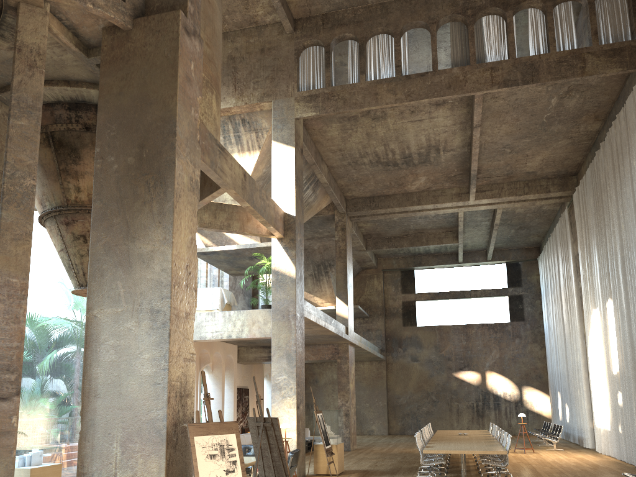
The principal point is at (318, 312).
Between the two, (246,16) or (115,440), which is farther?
(246,16)

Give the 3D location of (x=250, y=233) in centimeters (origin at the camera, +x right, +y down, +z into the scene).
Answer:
(-159, -187, 1289)

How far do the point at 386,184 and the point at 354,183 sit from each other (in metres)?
1.13

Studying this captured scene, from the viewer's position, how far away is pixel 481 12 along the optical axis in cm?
1298

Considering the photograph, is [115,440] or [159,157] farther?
[159,157]

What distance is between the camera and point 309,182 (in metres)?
18.3

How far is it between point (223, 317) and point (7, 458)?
8.36 metres

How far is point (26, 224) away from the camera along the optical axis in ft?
19.6

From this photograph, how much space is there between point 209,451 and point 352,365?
582 inches

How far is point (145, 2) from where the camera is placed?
702 centimetres

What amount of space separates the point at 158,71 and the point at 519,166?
14.5 meters

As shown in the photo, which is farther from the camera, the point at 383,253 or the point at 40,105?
the point at 383,253

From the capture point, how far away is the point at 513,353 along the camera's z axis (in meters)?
27.4

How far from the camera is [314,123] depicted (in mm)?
15119

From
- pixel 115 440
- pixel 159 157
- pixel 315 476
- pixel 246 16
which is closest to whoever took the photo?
pixel 115 440

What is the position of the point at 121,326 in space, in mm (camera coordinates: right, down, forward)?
(-2220, 159, 6165)

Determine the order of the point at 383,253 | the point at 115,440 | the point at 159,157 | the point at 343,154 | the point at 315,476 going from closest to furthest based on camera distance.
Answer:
the point at 115,440
the point at 159,157
the point at 315,476
the point at 343,154
the point at 383,253

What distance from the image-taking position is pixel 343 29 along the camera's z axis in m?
13.8

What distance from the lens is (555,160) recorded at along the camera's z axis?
1766 centimetres

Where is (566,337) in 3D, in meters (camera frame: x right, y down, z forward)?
(9.68, 0.99, 21.30)

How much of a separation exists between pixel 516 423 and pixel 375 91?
1934 cm

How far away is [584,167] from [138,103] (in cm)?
1579

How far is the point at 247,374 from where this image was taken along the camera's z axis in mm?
22175
